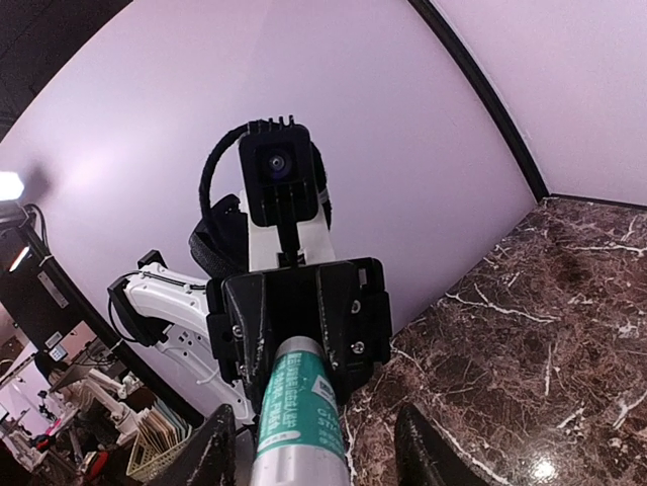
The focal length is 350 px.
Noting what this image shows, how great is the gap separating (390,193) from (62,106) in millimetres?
745

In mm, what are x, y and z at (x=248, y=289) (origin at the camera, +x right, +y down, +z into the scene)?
(-31, 21, 159)

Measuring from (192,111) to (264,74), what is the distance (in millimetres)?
161

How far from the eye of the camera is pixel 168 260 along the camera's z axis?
0.672 meters

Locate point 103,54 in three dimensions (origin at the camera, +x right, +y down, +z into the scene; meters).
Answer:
(-0.450, -0.404, 0.570)

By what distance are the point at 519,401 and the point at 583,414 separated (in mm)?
98

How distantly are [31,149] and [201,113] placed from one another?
0.419m

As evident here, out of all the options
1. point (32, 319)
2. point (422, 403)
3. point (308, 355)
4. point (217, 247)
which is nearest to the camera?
point (308, 355)

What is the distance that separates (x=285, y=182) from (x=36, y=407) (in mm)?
3947

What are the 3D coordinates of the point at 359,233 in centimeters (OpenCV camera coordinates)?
(9.3, -2.1, 71.0)

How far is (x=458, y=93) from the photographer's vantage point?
686 millimetres

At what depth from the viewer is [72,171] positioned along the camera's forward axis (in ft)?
1.998

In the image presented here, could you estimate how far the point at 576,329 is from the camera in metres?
0.388

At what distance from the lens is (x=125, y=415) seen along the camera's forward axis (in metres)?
1.095

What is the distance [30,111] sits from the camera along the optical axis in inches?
22.23

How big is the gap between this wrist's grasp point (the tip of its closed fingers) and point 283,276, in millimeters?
92

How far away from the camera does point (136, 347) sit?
0.692m

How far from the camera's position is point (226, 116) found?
2.089 ft

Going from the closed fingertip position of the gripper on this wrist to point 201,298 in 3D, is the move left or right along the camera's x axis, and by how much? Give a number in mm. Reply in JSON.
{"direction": "left", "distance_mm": 120}

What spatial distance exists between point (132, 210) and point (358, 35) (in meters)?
0.592

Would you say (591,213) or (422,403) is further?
(591,213)

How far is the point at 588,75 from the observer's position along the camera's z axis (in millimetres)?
405

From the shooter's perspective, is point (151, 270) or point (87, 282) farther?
point (87, 282)

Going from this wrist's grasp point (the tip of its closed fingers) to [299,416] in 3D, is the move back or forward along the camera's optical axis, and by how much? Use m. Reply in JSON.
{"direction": "back", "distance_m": 0.017}

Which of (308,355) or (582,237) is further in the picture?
(582,237)

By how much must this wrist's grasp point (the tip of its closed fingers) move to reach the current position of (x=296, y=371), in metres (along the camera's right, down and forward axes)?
(-0.006, -0.014, 0.006)

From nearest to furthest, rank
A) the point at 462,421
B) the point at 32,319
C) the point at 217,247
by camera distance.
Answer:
1. the point at 217,247
2. the point at 462,421
3. the point at 32,319
